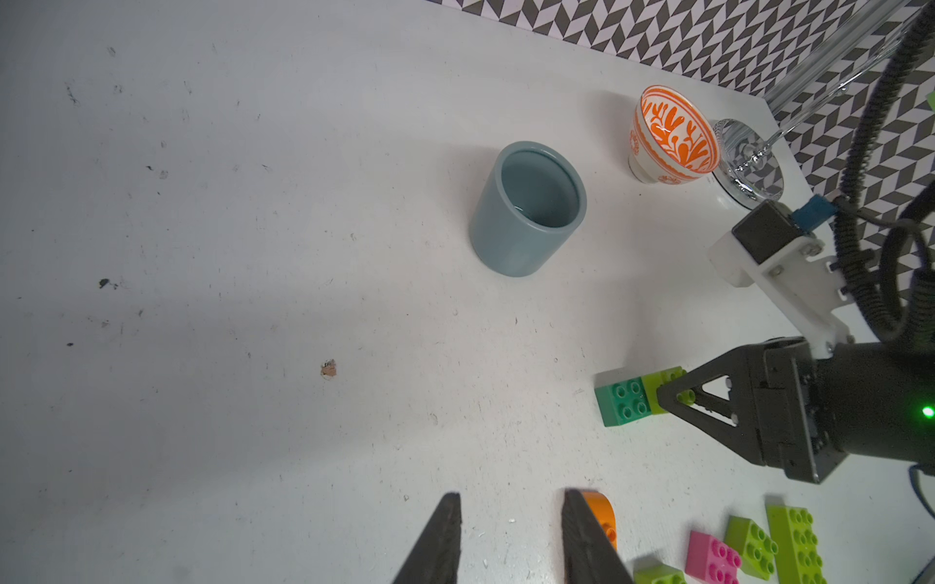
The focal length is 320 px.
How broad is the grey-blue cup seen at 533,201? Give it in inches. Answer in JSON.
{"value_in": 3}
